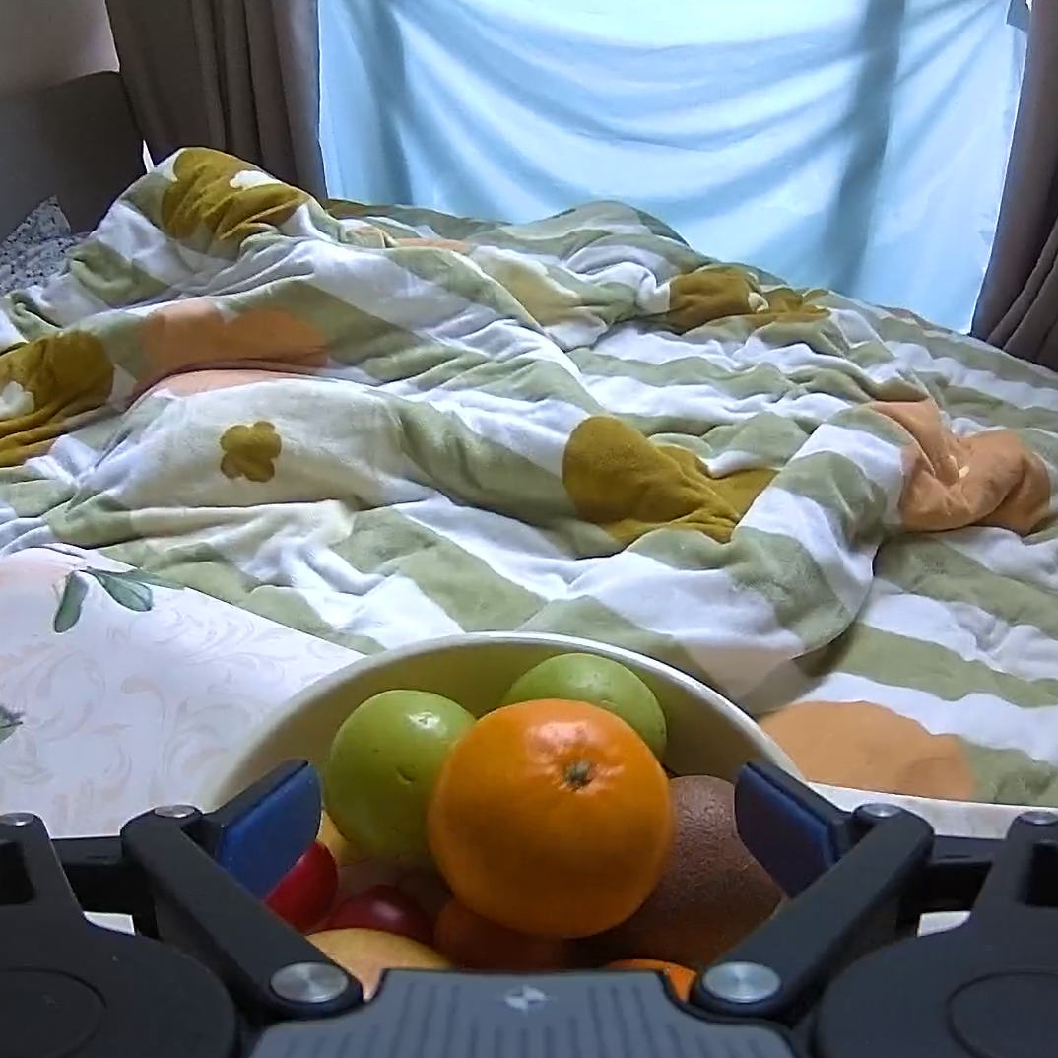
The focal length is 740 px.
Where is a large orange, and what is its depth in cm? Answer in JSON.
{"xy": [553, 801], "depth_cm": 15.0}
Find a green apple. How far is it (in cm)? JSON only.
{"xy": [389, 748], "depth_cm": 19.2}
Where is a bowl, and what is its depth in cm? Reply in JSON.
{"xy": [711, 739], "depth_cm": 21.8}
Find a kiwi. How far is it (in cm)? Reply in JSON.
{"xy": [711, 894], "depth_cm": 17.5}
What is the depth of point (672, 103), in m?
1.039
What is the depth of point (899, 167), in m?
0.967
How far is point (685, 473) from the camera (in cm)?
58.5
